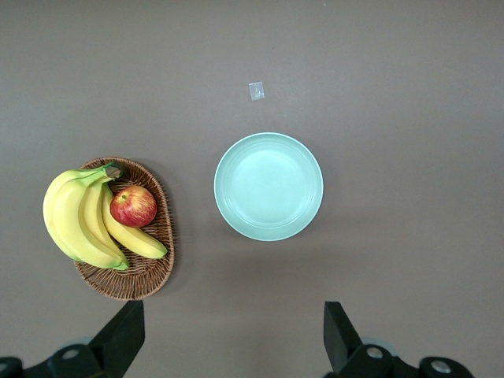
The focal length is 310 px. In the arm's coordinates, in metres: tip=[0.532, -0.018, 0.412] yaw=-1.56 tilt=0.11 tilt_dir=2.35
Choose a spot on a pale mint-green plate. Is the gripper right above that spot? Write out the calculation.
Pale mint-green plate: pixel (268, 184)
Spot straight below the gripper: (266, 189)
Gap right in the image: about 0.005 m
Gap up in the image: about 0.009 m
Image right, in the arm's axes = (cos(yaw), sin(yaw)) = (cos(-1.56), sin(-1.56)) = (0.011, -1.000)
Image up, in the arm's axes = (-sin(yaw), cos(yaw)) = (1.000, 0.011)
Move = gap right * image right + gap up * image up = 0.005 * (0.011, -1.000) + 0.009 * (1.000, 0.011) = (0.009, -0.005) m
Goal = tip + move = (0.532, -0.018) + (0.009, -0.005) = (0.541, -0.023) m
Length of the move = sqrt(0.009^2 + (-0.005)^2) = 0.010 m
Lined up (within 0.02 m)? 0.010 < 0.02, so yes
